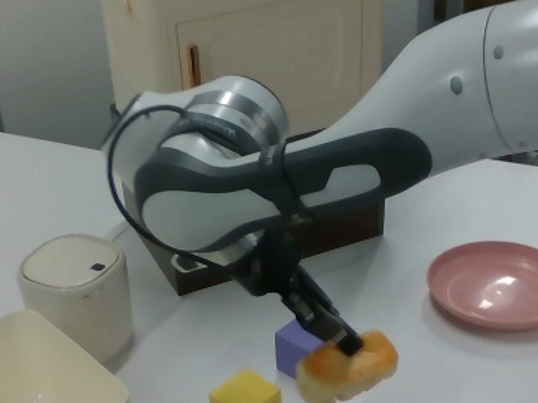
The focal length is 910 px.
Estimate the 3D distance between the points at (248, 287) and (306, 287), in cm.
6.1
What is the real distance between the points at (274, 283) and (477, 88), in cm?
33.0
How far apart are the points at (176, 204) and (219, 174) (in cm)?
4.5
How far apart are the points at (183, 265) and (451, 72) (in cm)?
39.7
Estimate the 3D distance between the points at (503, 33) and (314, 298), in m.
0.373
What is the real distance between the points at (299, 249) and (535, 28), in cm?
36.4
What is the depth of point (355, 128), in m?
0.674
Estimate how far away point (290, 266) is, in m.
0.909
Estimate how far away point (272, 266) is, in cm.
90.4
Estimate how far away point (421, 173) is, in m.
0.674
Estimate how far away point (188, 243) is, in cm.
76.4
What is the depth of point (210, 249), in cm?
77.7
